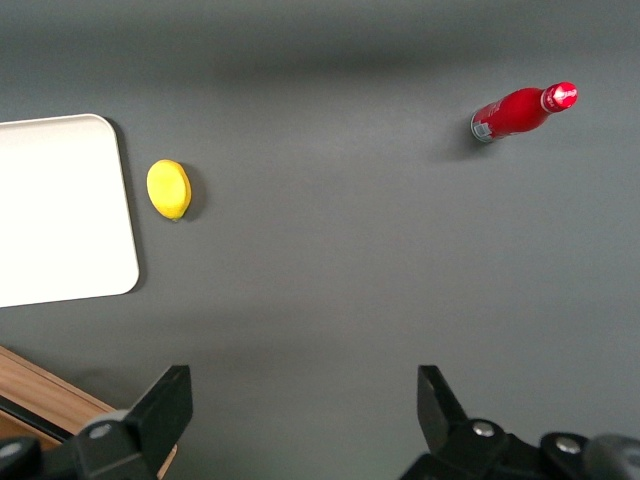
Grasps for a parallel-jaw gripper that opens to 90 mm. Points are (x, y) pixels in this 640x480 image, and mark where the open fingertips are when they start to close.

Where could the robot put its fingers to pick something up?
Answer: [[536, 132], [556, 66]]

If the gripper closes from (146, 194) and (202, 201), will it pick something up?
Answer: Yes

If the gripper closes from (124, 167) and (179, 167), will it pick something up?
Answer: No

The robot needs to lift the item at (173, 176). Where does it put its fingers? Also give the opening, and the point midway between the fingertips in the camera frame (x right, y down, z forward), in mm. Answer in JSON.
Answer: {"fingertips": [[147, 196], [201, 181]], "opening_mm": 84, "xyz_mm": [-223, -76, 570]}

